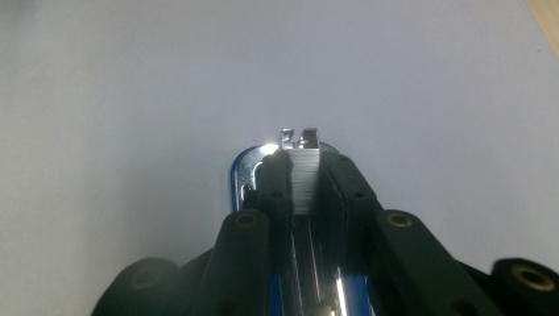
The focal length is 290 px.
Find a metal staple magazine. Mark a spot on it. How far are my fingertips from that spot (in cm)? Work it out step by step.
Where the fingertips would meet: pixel (301, 174), depth ≈ 11.2 cm
Metal staple magazine: pixel (303, 181), depth ≈ 9.3 cm
Ahead = object depth - fingertip depth = 9.3 - 11.2 = -1.9 cm
Right of the fingertips ≈ -0.1 cm
Down from the fingertips ≈ 0.1 cm
Straight-line distance = √(ahead² + right² + down²) = √((-1.9)² + (-0.1)² + 0.1²) = 1.9 cm
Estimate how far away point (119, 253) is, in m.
0.128
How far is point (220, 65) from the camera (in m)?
0.168
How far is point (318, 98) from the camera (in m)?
0.166
